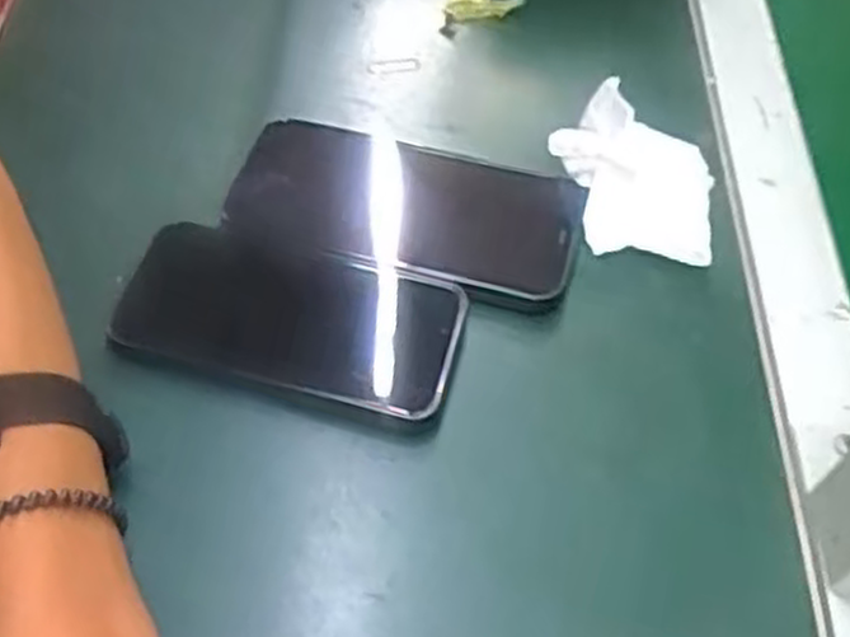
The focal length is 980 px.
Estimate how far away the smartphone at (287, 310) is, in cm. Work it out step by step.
Opposite edges: (130, 278), (453, 359)
True size across the view ~ 14.6 cm
Size in the image = sqrt((453 - 130)**2 + (359 - 278)**2) = 333 px
Distance from the camera = focal length * true size / size in the image = 980 * 14.6 / 333 = 43.0 cm
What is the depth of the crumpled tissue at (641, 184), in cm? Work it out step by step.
Opposite edges: (613, 76), (613, 252)
True size across the view ~ 8.1 cm
Size in the image = 252 - 76 = 176 px
Distance from the camera = focal length * true size / size in the image = 980 * 8.1 / 176 = 45.1 cm
